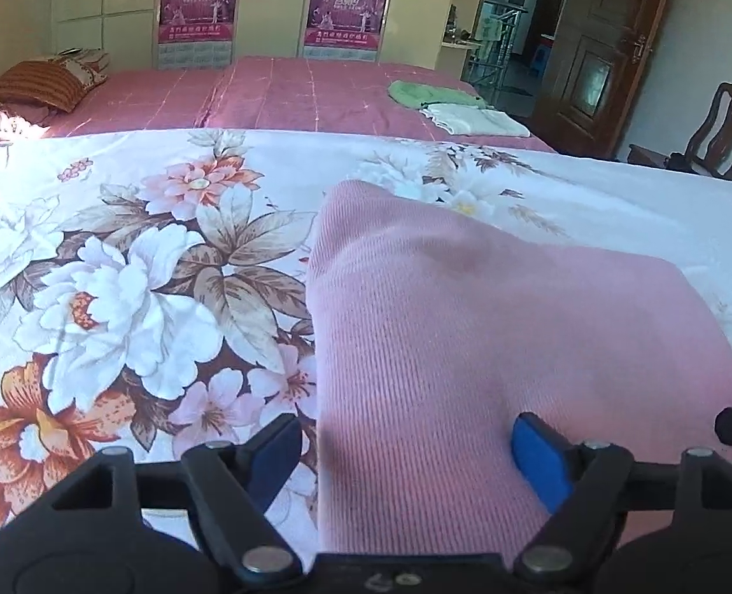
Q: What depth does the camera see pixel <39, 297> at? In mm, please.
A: 232mm.
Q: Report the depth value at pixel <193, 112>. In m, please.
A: 1.28m.
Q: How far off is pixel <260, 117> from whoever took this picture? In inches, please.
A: 44in.
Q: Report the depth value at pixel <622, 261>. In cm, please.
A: 28cm.
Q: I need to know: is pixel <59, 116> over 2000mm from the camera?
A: No.
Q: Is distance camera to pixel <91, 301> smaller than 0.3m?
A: Yes.
